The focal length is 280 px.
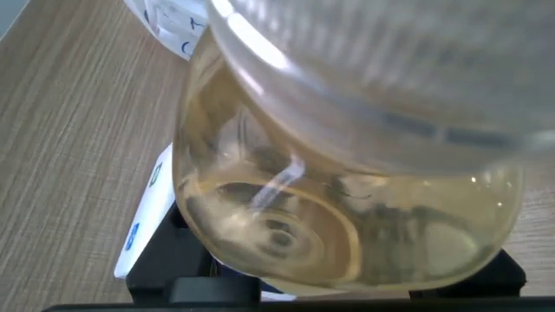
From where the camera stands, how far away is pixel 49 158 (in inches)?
7.50

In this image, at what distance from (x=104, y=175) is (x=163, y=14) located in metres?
0.141

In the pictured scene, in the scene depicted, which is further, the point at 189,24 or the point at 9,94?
the point at 189,24

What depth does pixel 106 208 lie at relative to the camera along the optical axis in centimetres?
19.8

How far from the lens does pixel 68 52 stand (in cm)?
22.4

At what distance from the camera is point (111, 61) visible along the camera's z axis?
24.1cm

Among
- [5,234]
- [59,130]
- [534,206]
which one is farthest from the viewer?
[534,206]

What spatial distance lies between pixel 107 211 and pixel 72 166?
0.039m

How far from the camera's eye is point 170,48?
26.5cm

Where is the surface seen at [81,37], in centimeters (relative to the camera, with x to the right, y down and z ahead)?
(-16.6, -9.9, 23.5)

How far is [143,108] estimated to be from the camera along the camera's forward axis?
0.792ft

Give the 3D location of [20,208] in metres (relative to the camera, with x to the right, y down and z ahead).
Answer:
(-0.160, 0.033, 0.173)

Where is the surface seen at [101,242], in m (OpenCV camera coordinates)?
(-0.120, 0.059, 0.189)

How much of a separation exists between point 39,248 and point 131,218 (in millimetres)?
53

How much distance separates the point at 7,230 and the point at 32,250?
18 millimetres

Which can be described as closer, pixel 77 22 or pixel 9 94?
pixel 9 94

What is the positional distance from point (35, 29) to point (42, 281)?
0.616ft

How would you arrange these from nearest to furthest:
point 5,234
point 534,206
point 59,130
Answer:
point 5,234
point 59,130
point 534,206

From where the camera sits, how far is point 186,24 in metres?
0.238

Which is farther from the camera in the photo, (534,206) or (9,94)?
(534,206)

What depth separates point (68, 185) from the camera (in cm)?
19.1

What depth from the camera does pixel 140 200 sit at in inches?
8.34

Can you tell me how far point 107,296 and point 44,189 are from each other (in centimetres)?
8.1
